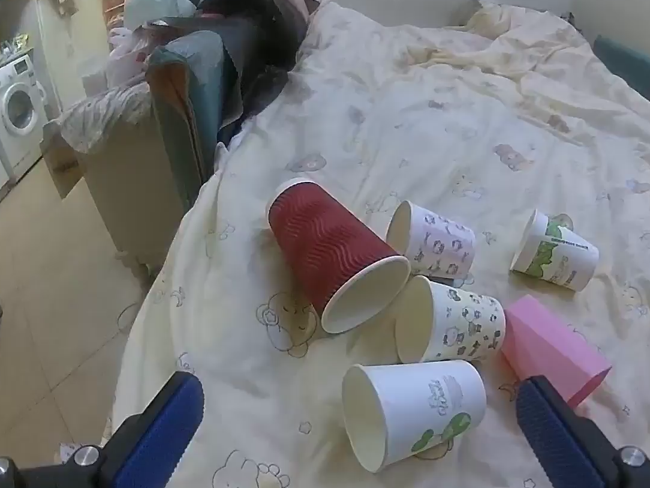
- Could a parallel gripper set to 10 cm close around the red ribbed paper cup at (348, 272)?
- yes
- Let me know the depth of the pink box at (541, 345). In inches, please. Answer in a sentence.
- In camera coordinates, the pink box at (541, 345) has a depth of 10.0 in.
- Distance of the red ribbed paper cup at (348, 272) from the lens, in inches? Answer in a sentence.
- The estimated depth of the red ribbed paper cup at (348, 272) from the camera is 10.5 in.
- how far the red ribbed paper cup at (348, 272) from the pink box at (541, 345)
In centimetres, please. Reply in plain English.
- Straight-line distance, the red ribbed paper cup at (348, 272) to the pink box at (541, 345): 15.8 cm.
